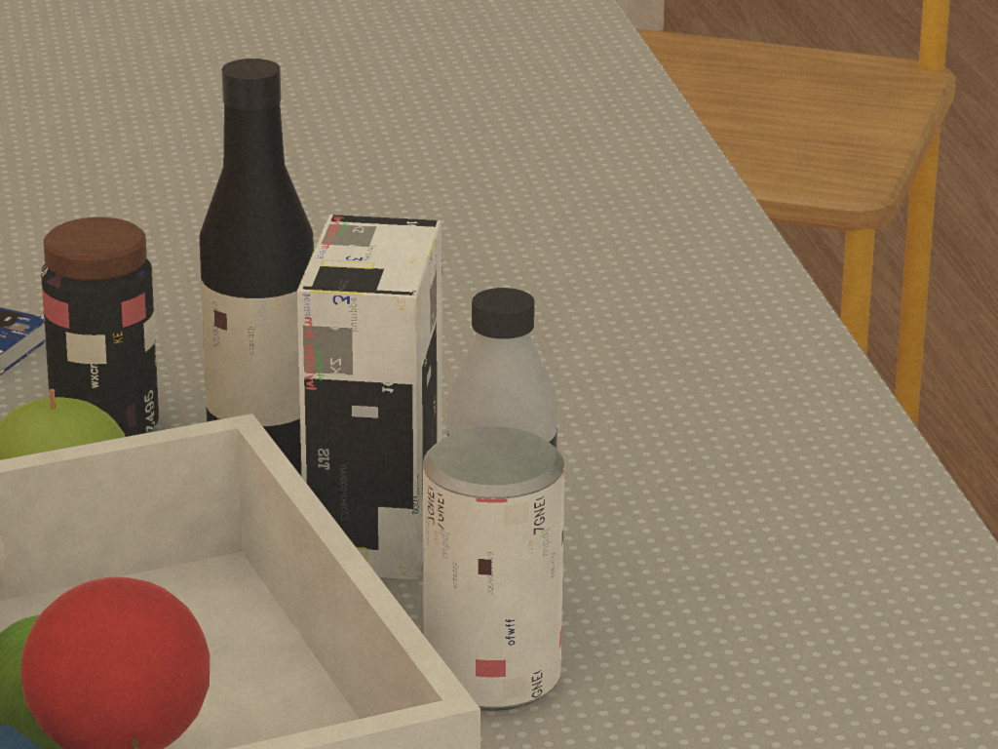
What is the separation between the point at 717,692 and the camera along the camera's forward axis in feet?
4.822

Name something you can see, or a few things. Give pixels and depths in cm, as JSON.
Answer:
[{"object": "box", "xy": [372, 380], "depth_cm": 151.4}, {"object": "jar", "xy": [101, 319], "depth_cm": 164.8}]

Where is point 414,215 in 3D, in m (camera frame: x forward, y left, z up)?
(1.980, 0.055, 0.103)

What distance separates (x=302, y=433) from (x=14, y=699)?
226 mm

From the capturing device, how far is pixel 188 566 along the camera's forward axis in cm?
156.9

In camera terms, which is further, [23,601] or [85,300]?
[85,300]

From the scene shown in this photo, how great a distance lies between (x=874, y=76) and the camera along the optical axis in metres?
3.284

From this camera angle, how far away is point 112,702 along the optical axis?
4.301 feet

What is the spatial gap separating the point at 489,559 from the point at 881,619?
23.2cm

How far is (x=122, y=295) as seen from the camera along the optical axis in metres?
1.647

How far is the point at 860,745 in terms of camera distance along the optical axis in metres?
1.430

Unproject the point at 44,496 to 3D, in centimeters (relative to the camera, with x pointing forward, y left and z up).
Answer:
(152.2, 22.6, -6.1)

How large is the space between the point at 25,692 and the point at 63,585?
8.55 inches

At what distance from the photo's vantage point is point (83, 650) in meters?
1.311

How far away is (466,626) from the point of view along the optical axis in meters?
1.431

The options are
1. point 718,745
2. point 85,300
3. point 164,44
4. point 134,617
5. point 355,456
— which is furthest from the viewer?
point 164,44

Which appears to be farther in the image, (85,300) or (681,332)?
(681,332)

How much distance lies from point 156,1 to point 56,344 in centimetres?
72.9
